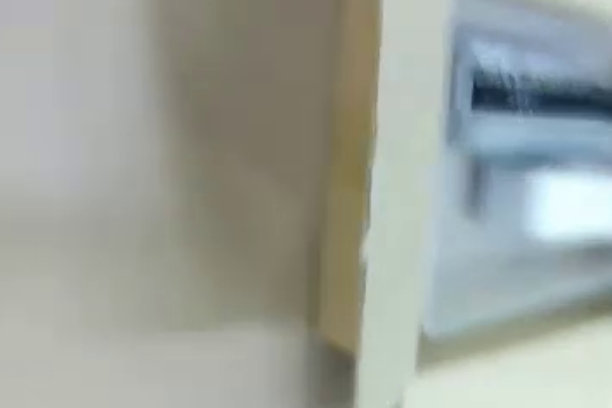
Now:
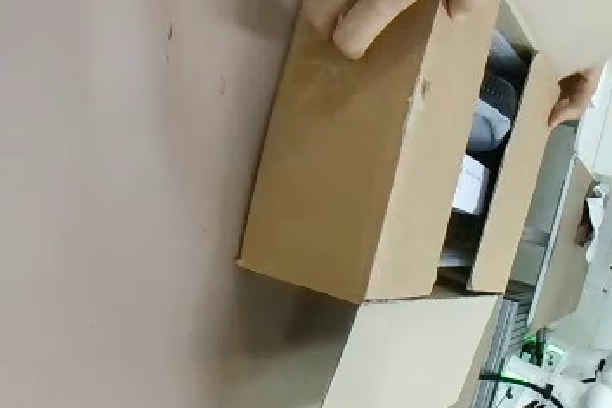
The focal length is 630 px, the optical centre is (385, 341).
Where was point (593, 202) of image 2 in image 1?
out of view
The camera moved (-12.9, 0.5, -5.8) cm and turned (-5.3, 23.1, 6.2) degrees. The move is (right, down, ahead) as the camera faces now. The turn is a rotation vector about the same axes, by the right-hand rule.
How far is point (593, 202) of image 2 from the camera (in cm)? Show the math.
Same point in image 1: out of view, so can't triangulate
Depth by eye ~ 220.9 cm
